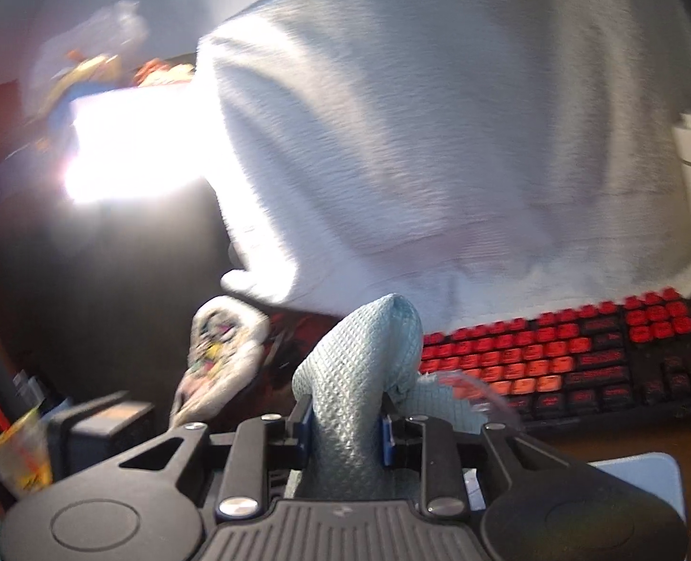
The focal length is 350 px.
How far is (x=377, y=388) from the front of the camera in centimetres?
11.4

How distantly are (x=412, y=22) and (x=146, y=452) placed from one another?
0.326m

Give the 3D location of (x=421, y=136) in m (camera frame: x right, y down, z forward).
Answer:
(0.065, -0.125, 0.282)

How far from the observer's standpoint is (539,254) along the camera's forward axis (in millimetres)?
300

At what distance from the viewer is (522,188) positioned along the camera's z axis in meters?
0.279

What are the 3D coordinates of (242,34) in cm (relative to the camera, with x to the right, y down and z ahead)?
(-10.7, -26.7, 29.9)

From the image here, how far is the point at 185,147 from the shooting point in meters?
0.466

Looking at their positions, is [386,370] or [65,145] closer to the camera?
[386,370]

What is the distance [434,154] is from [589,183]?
142 millimetres

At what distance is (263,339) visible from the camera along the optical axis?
33.3 cm

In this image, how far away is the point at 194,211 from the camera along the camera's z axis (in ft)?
1.555

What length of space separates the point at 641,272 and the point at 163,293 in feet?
1.794

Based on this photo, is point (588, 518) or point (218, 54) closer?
point (588, 518)

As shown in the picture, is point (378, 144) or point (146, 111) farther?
point (146, 111)

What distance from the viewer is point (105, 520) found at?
0.040 meters

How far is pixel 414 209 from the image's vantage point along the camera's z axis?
32.3cm

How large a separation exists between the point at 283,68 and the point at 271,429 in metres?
0.328
